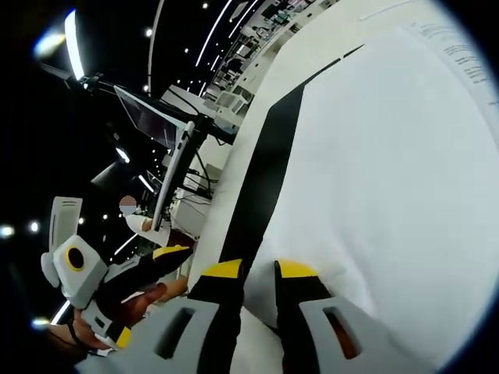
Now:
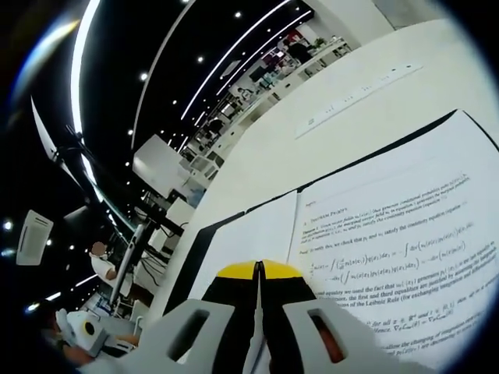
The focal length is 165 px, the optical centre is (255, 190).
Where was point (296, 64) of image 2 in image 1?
[308, 1]
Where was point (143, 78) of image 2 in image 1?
[148, 34]
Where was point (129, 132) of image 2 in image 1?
[145, 88]
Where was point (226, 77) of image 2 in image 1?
[236, 19]
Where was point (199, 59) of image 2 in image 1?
[204, 5]
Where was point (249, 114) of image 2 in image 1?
[269, 47]
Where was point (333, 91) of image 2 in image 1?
out of view
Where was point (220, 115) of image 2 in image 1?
[236, 56]
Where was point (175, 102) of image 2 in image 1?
[186, 50]
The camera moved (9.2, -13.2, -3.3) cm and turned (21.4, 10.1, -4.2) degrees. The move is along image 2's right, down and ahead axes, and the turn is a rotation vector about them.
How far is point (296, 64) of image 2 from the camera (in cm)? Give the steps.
Match in image 1: (308, 1)
Lens distortion: too large to triangulate
Depth by eye ≈ 348.9 cm
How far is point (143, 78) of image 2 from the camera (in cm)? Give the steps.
Match in image 1: (148, 34)
Lens distortion: too large to triangulate
Depth by eye ≈ 190.9 cm
